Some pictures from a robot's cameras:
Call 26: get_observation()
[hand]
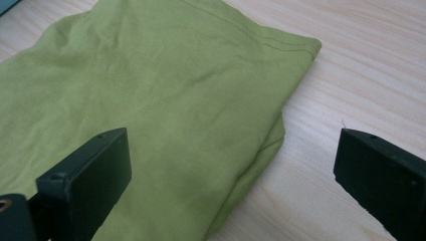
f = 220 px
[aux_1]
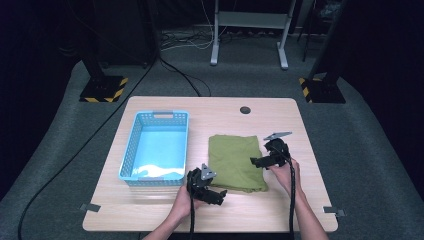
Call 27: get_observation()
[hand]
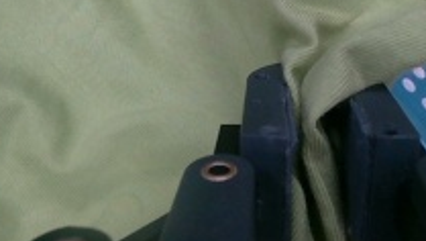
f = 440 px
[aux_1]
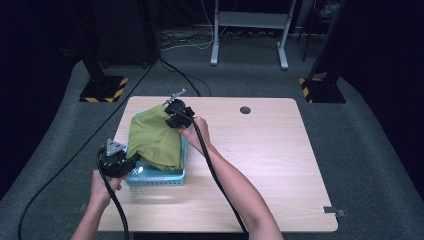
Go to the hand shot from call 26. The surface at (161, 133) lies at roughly 0.143 m from the camera.
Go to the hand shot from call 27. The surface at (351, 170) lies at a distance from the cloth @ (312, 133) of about 0.010 m.
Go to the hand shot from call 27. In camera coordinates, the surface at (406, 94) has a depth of 0.239 m.
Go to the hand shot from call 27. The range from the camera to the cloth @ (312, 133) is 0.085 m.
